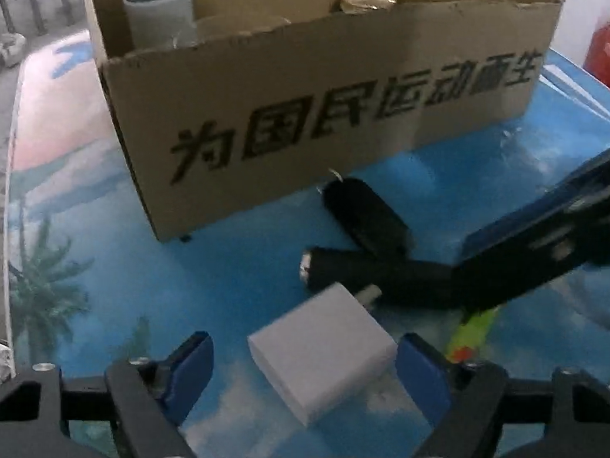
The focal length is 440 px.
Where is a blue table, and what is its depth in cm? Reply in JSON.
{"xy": [77, 261], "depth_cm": 23.5}
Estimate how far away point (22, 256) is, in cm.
23.6
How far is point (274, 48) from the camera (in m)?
0.18
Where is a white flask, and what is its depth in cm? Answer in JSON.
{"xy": [157, 2], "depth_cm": 27.0}
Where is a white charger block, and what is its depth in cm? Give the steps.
Location: (321, 367)
Endpoints: (271, 386), (373, 318)
Size in the image = sqrt((373 - 271)^2 + (386 - 318)^2) = 123 px
True size: about 5.1 cm
Distance = focal length * true size / size in the image = 440 * 5.1 / 123 = 18.2 cm
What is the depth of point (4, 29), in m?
1.61
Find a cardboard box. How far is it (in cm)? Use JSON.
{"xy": [330, 114], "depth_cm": 22.9}
